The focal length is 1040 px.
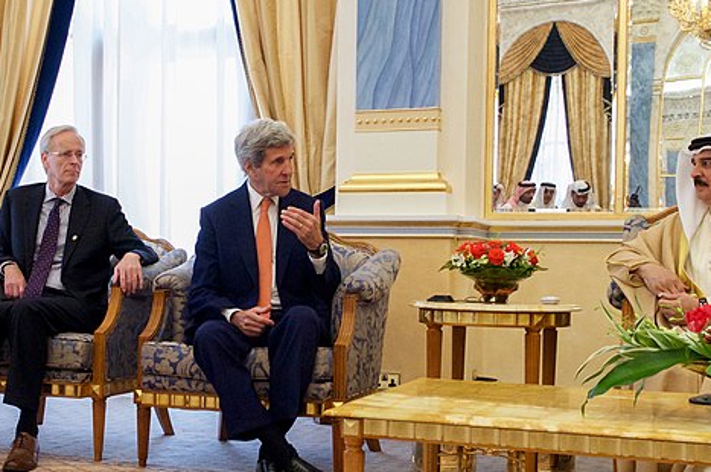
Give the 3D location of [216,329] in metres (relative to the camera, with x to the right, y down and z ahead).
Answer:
(-0.49, 0.33, 3.62)

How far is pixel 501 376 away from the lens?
517cm

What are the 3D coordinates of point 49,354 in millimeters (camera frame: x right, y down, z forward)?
(-1182, 455, 3925)

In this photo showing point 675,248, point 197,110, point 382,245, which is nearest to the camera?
point 675,248

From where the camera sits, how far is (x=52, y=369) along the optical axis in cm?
392

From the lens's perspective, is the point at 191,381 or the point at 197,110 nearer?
the point at 191,381

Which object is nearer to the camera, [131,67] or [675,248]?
[675,248]

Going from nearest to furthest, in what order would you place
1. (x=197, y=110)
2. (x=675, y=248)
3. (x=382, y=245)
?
(x=675, y=248) → (x=382, y=245) → (x=197, y=110)

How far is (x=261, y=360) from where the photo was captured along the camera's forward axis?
3.63 metres

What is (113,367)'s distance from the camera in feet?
13.3

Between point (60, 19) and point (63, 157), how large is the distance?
2.16 metres

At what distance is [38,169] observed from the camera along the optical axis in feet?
20.7

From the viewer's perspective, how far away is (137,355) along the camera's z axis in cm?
405

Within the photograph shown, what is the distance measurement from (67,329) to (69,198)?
2.00ft

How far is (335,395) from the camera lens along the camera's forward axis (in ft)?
11.9

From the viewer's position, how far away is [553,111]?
5.11m

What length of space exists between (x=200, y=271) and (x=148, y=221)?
7.52 ft

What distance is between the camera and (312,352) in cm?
359

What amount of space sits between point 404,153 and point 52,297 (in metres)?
1.82

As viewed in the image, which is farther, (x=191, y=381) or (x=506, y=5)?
(x=506, y=5)

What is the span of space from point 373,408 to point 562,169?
300cm

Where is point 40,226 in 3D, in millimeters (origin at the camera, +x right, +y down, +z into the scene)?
(-1329, -43, 4305)

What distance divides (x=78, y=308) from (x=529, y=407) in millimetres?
2259
